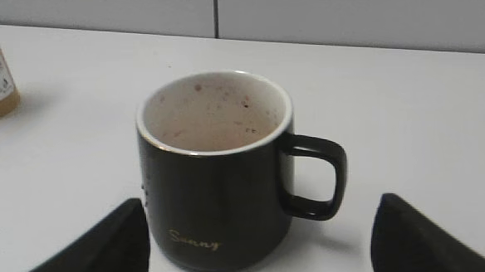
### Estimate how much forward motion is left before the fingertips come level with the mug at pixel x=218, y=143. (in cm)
14.5 cm

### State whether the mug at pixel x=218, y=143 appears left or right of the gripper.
left

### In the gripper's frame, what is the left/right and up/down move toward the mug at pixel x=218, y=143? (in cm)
left 2.7 cm / down 3.6 cm

